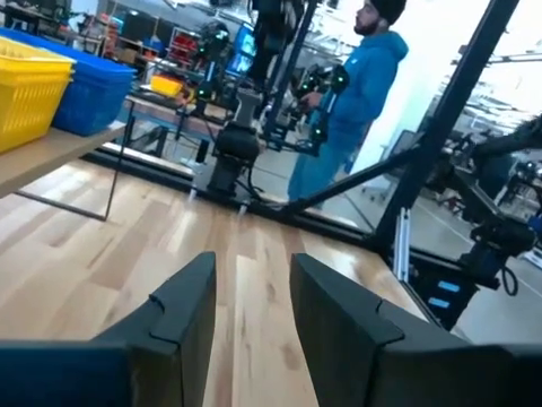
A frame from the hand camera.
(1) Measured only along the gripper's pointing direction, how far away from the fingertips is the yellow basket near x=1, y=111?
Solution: 15.4 cm
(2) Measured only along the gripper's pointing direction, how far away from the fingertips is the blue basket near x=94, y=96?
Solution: 27.6 cm
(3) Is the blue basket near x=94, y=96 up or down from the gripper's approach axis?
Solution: Up
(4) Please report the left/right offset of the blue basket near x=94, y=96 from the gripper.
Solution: 14.1 cm to the left
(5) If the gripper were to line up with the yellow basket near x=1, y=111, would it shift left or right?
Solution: Left
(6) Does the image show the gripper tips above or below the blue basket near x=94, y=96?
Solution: Below
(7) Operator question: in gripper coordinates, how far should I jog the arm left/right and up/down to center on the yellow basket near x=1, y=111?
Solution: 16.2 cm to the left, 3.3 cm up
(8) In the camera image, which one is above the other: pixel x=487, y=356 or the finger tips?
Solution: The finger tips
